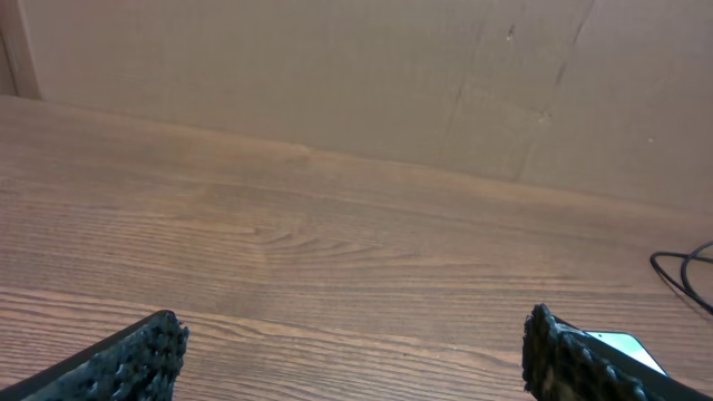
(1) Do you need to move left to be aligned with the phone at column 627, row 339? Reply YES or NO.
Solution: NO.
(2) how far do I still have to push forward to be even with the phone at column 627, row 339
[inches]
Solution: About 6.9 inches.
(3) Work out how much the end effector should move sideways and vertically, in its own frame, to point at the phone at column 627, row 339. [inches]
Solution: Right: 10.0 inches, down: 7.6 inches.
